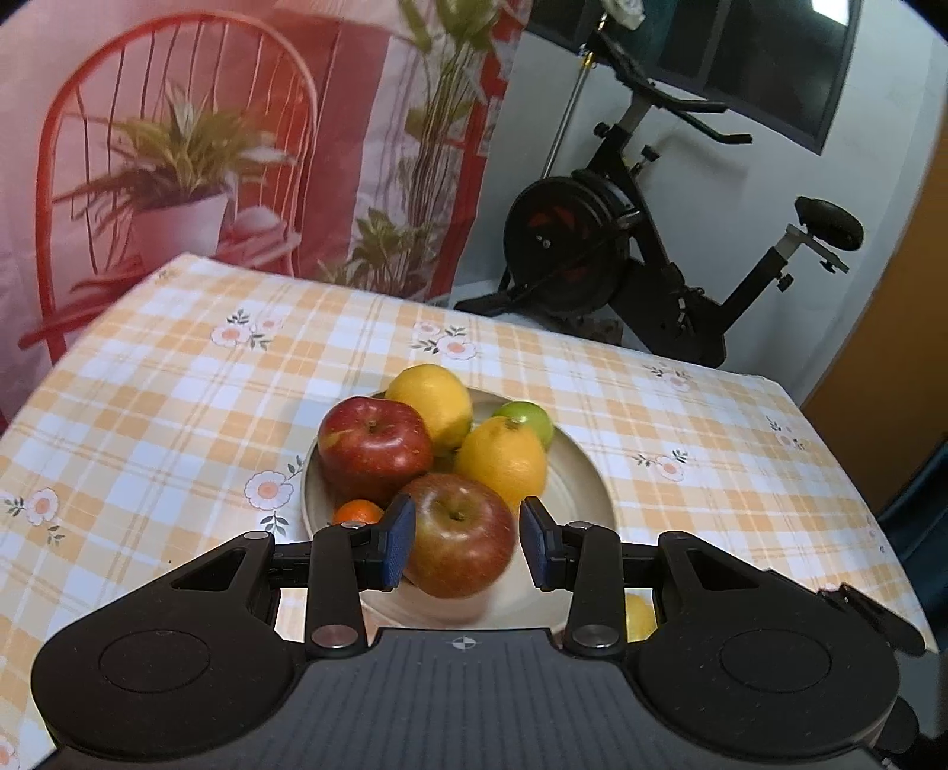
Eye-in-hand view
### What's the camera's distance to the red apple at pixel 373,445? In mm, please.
Approximately 227 mm.

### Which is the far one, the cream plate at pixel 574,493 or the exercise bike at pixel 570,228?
The exercise bike is further away.

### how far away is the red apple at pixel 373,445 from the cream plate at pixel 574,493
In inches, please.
Somewhere around 5.9 in.

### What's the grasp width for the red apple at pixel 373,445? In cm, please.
Approximately 6.3 cm.

